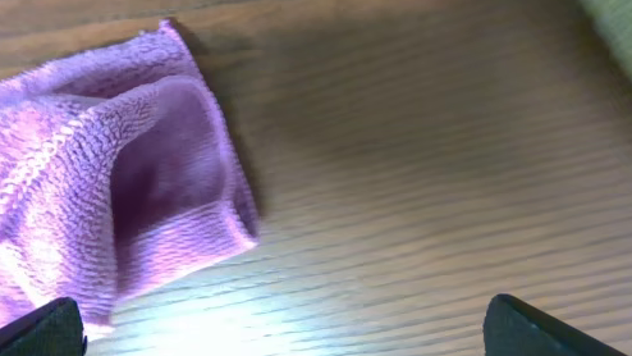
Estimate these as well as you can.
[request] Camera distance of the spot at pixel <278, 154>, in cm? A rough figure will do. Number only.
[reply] 17
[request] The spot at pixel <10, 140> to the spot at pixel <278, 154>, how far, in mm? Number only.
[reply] 106
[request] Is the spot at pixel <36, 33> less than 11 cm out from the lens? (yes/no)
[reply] no
